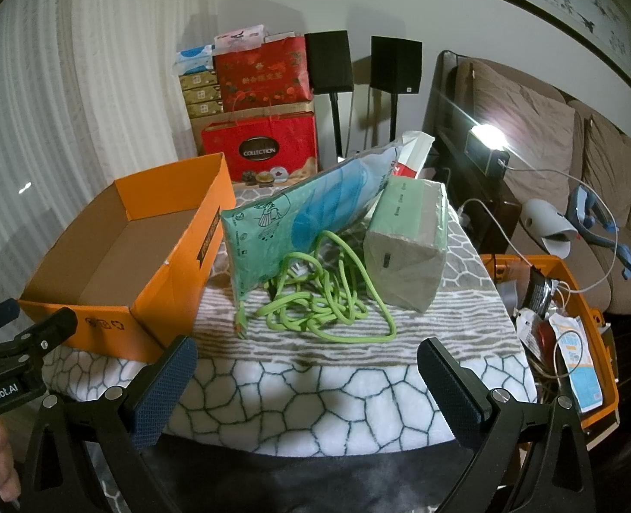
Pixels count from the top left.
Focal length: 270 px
- Can you estimate how far pixel (183,220) is from pixel (181,136)? (in centimetres)
- Around 46.9 cm
- Any green wrapped tissue pack in view? Return a boolean.
- True
- Where in the image can you see a patterned blanket? If it isn't there, say 'missing'.
- (314,388)
- Camera distance of the teal plastic packet near (301,220)? (in centimetres)
If it isn't there, say 'missing'.
- Around 21.0 cm
- Locate the bright lamp and estimate the distance from the camera (centimetres). If it isn't there, say 'missing'.
- (487,140), 51.0 cm
